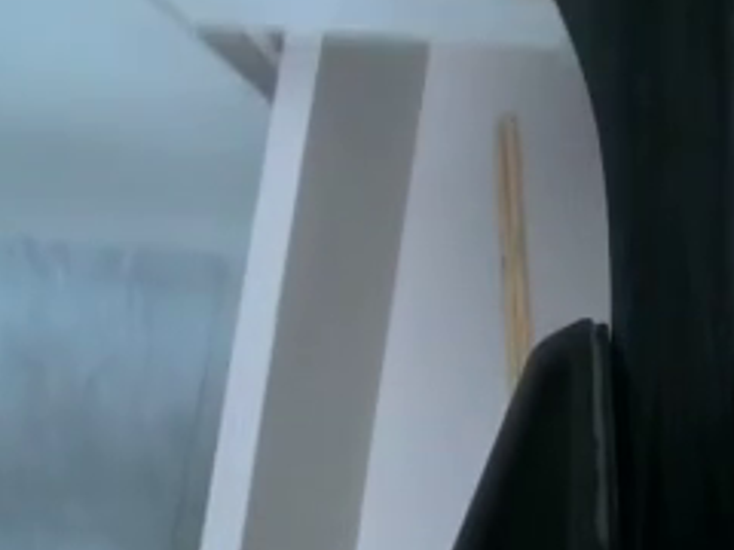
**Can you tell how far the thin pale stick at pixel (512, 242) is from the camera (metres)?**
About 0.571 m.

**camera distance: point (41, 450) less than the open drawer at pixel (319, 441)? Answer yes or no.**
No.

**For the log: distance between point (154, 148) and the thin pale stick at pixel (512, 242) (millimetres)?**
About 194 mm.

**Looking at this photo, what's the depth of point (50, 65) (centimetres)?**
About 46.9 cm.

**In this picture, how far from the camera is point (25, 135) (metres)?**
About 0.598 m.

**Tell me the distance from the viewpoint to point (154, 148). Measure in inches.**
About 22.4 in.

